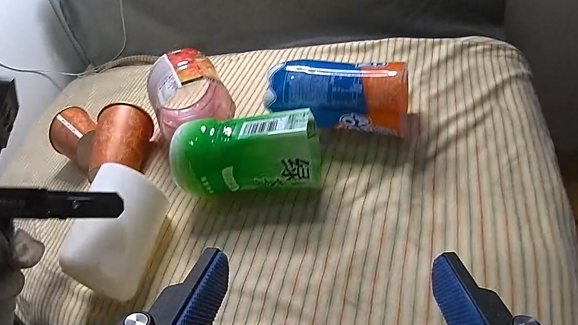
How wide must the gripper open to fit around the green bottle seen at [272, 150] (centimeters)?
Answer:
5.6 centimeters
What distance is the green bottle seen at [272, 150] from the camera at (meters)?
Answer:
0.238 meters
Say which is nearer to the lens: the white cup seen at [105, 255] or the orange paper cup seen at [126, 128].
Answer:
the white cup
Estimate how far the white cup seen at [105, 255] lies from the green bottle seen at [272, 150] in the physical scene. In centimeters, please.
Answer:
15.0 centimeters
